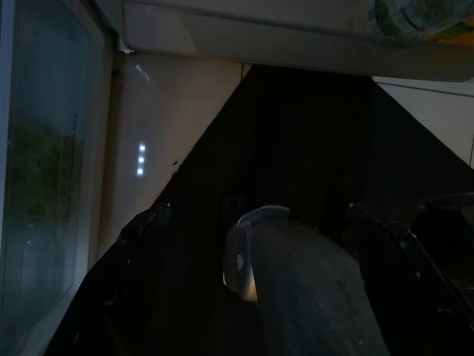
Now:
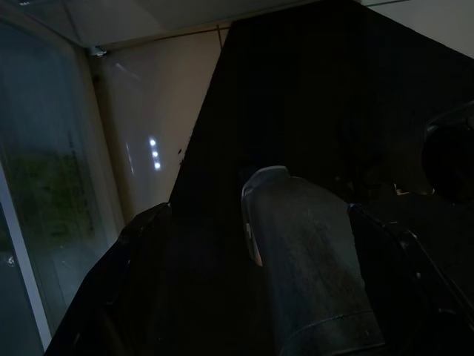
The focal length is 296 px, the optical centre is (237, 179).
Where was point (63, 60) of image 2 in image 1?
[91, 46]
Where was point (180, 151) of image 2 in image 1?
[175, 163]
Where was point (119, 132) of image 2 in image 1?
[121, 129]
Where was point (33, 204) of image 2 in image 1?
[21, 175]
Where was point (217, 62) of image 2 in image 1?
[233, 91]
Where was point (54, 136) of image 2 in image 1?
[60, 114]
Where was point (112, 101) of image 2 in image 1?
[123, 97]
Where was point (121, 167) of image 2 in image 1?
[113, 163]
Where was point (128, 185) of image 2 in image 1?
[114, 182]
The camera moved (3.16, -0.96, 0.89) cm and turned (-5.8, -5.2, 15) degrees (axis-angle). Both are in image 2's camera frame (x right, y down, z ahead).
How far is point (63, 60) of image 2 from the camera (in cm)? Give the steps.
In image 1: (91, 46)
Lens distortion: small
Without the rotation = (91, 46) rotated by (5.8, 5.2, -15) degrees = (85, 55)
Shift in x = 85 − 63 = 22 px
Pixels from centre = 85 − 237 = -152 px
Depth = (focal length × move right − pixels from centre × move ahead) / shift = (296 × 3.16 − (-152) × 0.89) / 22 = (935.36 − (-135.28)) / 22 = 1070.64 / 22 = 48.7 cm
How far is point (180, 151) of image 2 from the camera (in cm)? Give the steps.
In image 1: (175, 163)
Lens distortion: small
Without the rotation = (175, 163) rotated by (5.8, 5.2, -15) degrees = (196, 147)
Shift in x = 196 − 180 = 16 px
Pixels from centre = 196 − 237 = -41 px
Depth = (focal length × move right − pixels from centre × move ahead) / shift = (296 × 3.16 − (-41) × 0.89) / 16 = (935.36 − (-36.49)) / 16 = 971.85 / 16 = 60.7 cm
